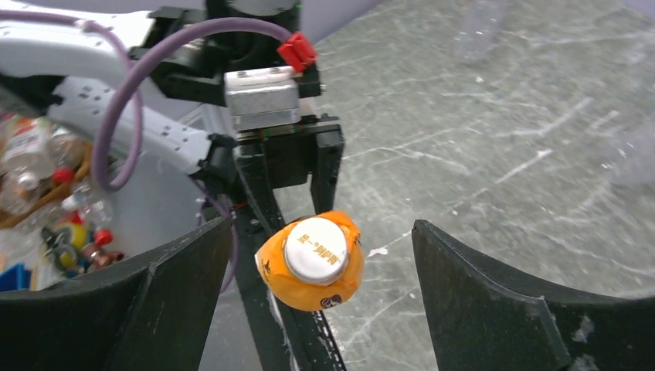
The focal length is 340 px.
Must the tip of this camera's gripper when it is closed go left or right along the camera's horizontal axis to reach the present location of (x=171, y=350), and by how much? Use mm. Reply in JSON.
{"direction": "left", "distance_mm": 40}

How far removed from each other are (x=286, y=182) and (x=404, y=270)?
0.928 ft

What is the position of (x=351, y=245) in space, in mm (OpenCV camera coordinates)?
(10, 34, 188)

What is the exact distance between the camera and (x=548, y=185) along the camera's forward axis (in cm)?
49.3

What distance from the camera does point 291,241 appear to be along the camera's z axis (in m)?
0.162

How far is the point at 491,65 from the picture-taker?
1.998 ft

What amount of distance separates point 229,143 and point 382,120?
11.15 inches

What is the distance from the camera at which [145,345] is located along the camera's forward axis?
0.265ft

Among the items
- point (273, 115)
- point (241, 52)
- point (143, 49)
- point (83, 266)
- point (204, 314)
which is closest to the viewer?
point (204, 314)

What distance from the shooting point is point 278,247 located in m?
0.180

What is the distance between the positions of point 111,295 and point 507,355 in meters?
0.081

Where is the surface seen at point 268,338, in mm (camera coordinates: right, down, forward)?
(-103, 243, 526)

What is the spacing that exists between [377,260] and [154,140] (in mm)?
379

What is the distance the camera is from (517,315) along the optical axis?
0.060m

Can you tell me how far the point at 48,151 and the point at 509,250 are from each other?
0.935 metres

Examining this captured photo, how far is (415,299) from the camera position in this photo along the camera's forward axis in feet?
1.594

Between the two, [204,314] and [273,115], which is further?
[273,115]

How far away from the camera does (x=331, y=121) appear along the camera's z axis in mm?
263

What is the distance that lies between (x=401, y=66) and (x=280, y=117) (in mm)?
539

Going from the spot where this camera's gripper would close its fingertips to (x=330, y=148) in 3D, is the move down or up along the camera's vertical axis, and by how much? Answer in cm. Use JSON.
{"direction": "up", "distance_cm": 4.5}

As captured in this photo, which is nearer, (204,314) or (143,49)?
(204,314)

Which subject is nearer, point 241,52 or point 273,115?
point 273,115

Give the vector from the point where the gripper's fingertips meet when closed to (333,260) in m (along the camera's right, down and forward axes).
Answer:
(0.006, 0.018, 0.013)

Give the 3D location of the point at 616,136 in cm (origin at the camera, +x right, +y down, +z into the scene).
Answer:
(41.8, -7.0, 48.9)

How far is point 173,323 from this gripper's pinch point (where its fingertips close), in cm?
7.1

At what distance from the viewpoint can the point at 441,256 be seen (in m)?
0.104

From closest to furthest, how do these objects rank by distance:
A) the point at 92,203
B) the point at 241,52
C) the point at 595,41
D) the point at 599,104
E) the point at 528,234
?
the point at 241,52 → the point at 528,234 → the point at 599,104 → the point at 595,41 → the point at 92,203
